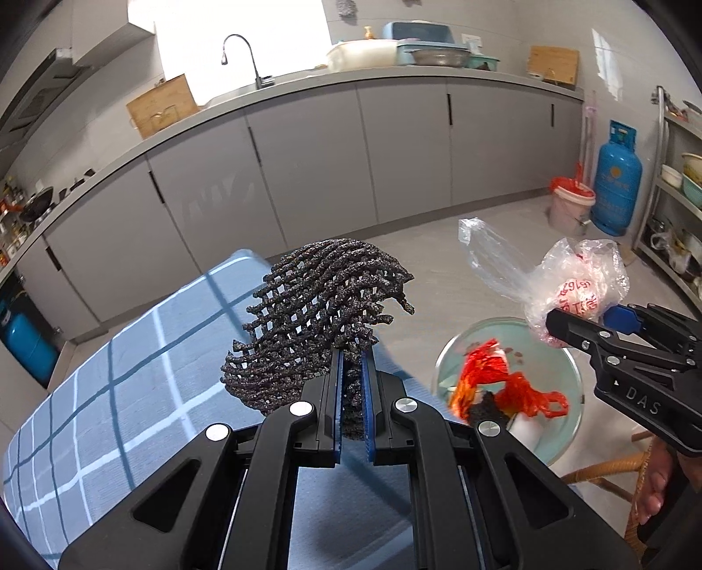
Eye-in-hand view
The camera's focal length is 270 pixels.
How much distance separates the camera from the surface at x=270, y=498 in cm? 4.2 centimetres
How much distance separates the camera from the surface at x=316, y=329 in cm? 13.4 centimetres
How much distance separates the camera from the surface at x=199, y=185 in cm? 89.8 centimetres
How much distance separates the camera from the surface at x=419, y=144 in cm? 103.4 centimetres
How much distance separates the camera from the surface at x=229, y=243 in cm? 109.6 centimetres
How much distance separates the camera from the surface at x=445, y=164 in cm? 112.2 centimetres
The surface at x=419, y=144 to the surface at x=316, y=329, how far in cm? 115.3 centimetres
